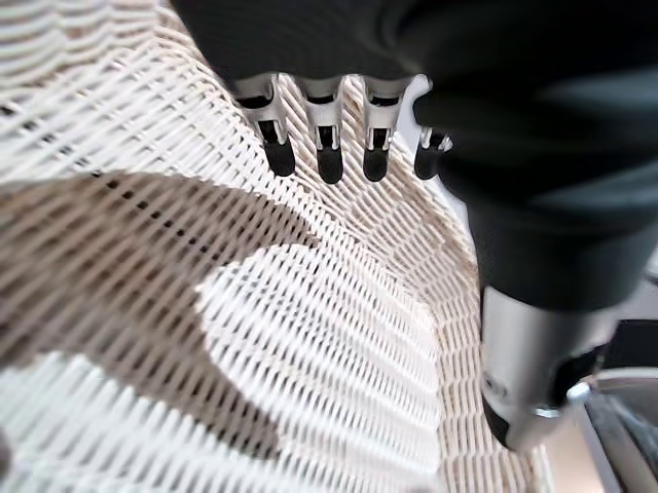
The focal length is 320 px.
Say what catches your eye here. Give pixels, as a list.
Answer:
- weave (258, 340)

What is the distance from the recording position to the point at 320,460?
0.489ft

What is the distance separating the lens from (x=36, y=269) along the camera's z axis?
0.099 m

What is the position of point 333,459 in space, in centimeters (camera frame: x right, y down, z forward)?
(-0.1, 9.4, 15.5)

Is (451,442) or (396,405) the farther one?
(451,442)

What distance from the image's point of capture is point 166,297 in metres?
0.125

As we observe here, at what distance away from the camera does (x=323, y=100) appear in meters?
0.108

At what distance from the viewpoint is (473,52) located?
47 mm

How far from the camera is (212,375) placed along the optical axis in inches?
5.00

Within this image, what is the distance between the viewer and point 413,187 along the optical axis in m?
0.225

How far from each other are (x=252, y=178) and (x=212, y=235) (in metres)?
0.049

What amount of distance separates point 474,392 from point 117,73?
0.289 metres

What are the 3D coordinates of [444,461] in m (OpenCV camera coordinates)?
(0.074, 0.135, 0.220)

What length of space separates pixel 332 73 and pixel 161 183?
0.328ft

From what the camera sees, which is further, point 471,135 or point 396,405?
point 396,405

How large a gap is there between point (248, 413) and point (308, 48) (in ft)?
0.420

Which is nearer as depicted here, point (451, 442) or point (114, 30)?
point (114, 30)

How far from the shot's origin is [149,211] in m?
0.131
